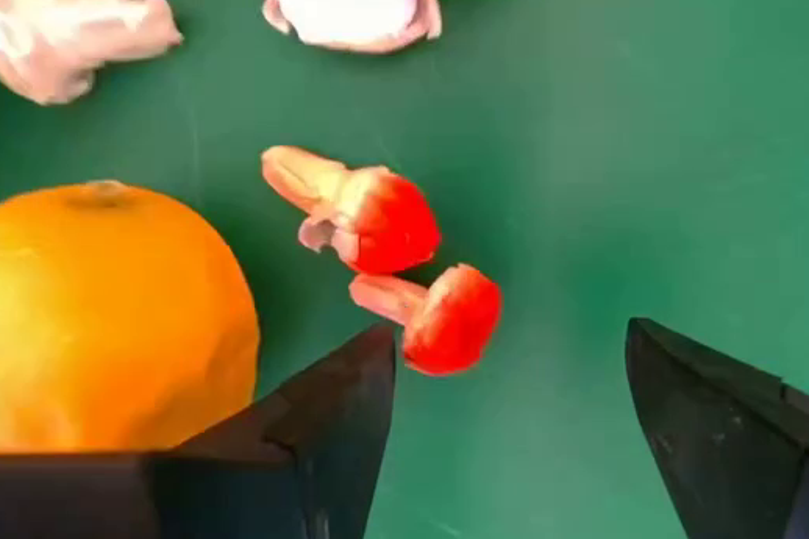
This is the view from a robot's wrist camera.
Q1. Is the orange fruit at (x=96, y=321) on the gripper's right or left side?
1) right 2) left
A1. 2

